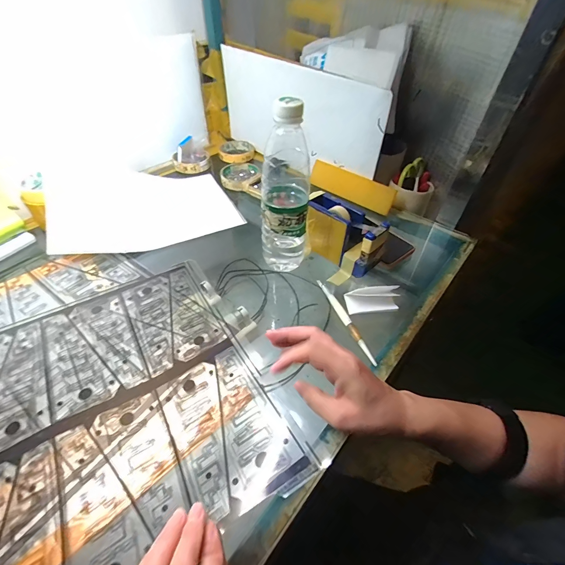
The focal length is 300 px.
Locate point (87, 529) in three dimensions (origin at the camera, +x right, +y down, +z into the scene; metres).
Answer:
(-0.157, 0.199, 0.246)

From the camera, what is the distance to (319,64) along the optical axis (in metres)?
0.635

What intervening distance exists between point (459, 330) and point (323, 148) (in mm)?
644

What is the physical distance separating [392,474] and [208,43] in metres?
0.957

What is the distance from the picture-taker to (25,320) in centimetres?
39.8

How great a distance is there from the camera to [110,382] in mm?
339

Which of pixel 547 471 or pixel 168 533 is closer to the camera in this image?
pixel 168 533

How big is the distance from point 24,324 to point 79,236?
14.8 centimetres

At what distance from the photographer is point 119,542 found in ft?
0.775

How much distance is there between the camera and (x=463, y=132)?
54.7cm

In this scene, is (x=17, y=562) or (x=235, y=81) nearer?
(x=17, y=562)

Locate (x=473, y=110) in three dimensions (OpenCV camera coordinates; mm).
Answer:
(324, -290, 516)

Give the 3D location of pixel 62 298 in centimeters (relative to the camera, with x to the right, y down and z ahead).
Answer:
(-30.8, 2.2, 42.6)

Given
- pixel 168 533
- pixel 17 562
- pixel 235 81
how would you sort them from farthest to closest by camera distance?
pixel 235 81 → pixel 17 562 → pixel 168 533

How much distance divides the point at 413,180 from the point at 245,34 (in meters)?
0.661

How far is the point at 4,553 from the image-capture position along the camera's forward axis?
9.45 inches

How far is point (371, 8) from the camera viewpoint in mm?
584

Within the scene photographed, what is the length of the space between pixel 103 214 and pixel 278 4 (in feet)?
2.183

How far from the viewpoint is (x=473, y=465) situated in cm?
30.6

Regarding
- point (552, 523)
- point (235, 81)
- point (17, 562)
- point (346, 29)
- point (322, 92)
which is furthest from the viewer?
point (235, 81)

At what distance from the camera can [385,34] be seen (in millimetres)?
563

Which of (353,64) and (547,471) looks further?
(353,64)

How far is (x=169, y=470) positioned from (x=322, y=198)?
0.393 meters
